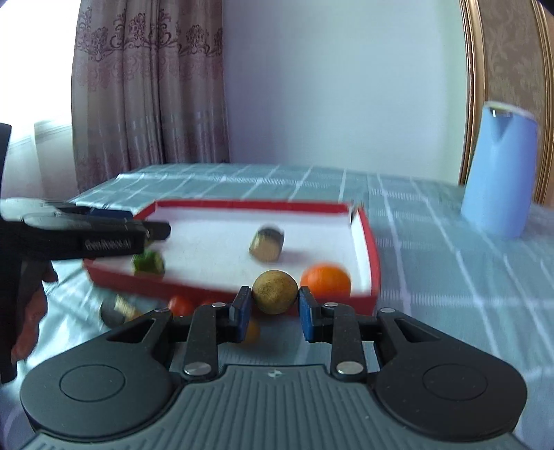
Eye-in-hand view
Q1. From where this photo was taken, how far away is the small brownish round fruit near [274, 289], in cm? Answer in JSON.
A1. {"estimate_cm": 13.6}

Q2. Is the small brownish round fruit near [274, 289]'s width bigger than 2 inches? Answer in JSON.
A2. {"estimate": false}

